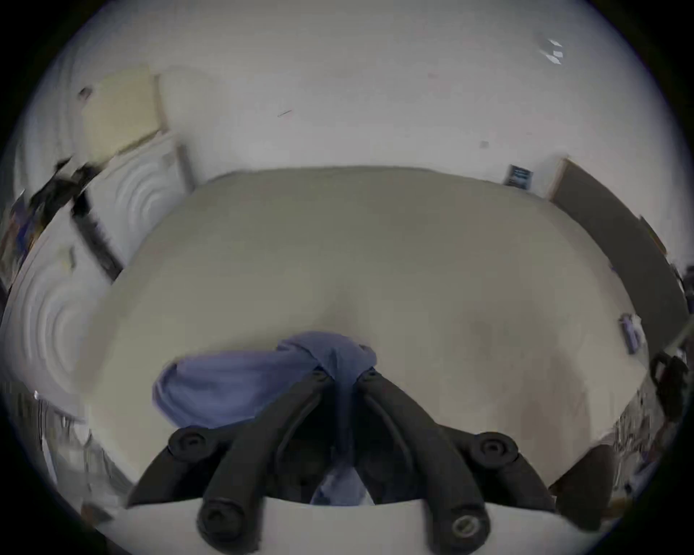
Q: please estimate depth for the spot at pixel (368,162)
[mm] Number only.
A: 885
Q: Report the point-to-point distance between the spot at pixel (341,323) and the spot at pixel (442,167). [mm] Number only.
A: 962
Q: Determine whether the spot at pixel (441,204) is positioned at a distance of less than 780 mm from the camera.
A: Yes
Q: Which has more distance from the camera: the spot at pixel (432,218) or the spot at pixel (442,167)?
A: spot at pixel (442,167)
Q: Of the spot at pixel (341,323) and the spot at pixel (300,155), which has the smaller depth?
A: spot at pixel (341,323)
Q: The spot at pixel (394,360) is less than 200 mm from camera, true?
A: No
